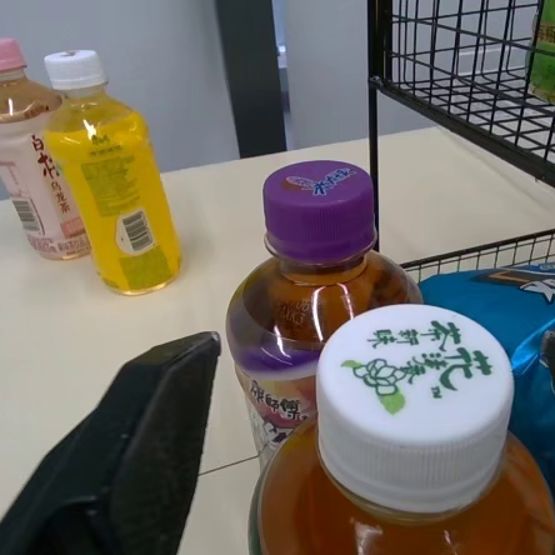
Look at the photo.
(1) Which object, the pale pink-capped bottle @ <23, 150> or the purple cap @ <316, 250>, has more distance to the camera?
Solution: the pale pink-capped bottle
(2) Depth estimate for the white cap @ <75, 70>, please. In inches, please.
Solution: around 11.0 inches
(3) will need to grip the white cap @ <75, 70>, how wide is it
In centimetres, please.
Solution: around 2.9 centimetres
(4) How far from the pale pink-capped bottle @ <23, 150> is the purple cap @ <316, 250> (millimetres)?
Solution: around 319 millimetres
